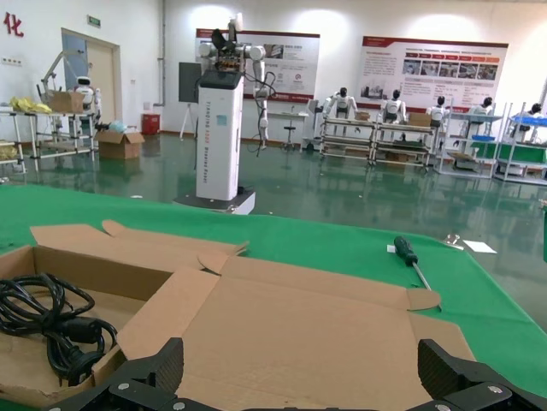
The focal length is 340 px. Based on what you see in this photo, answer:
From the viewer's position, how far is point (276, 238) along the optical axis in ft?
2.319

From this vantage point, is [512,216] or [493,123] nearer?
[512,216]

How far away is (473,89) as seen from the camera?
230.92 inches

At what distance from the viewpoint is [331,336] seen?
13.31 inches

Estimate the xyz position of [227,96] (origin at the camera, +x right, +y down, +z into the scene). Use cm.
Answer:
(-34.4, -80.3, 242.0)

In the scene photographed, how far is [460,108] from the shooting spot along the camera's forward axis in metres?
5.990

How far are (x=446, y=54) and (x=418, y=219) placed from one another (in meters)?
3.980

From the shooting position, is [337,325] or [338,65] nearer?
[337,325]

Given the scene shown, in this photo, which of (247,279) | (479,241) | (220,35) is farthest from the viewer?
(479,241)

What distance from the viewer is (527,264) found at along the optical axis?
264.9 cm

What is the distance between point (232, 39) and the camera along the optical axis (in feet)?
8.436

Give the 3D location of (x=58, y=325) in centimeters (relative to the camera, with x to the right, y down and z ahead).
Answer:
(-22.6, 12.3, 34.5)

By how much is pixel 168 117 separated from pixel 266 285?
7.360 metres

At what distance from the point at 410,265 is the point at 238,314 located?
0.391 meters

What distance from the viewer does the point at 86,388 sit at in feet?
0.861

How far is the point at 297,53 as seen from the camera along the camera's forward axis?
20.825ft

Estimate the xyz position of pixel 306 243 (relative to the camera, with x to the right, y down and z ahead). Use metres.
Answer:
(0.064, 0.074, 0.688)

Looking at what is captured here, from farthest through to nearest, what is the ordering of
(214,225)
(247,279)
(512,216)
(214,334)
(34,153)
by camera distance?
(34,153) > (512,216) > (214,225) > (247,279) > (214,334)

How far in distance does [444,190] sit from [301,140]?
2962 millimetres

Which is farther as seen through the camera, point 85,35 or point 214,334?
point 85,35

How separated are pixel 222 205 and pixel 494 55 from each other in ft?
19.132

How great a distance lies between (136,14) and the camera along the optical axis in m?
6.341

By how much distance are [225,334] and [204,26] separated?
7.320m
